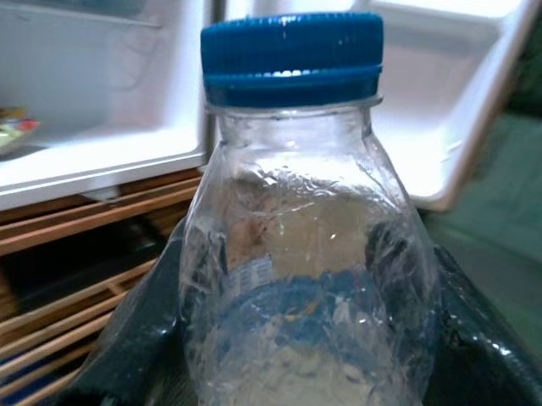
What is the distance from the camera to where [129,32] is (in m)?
0.590

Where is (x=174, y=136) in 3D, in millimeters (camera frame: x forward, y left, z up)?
(618, 176, 112)

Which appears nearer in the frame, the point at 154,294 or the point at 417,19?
the point at 154,294

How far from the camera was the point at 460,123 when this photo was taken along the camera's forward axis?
46.2 centimetres

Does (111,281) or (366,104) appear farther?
(111,281)

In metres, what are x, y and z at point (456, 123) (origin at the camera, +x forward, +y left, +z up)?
(0.466, -0.253, 0.102)

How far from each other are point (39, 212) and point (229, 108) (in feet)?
1.536

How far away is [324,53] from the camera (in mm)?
58

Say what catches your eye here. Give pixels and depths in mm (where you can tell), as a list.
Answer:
- water bottle [308,245]
- blue cap [290,53]: 58 mm

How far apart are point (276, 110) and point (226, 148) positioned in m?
0.018

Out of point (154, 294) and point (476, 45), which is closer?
point (154, 294)

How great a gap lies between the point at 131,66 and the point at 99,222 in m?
0.333

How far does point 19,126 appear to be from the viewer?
1.463 ft

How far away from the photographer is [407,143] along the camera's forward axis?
0.499m

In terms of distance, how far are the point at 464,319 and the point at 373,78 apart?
0.046 m

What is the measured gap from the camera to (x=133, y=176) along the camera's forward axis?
511 millimetres

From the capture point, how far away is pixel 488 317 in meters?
0.061

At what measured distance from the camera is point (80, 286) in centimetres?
53.9
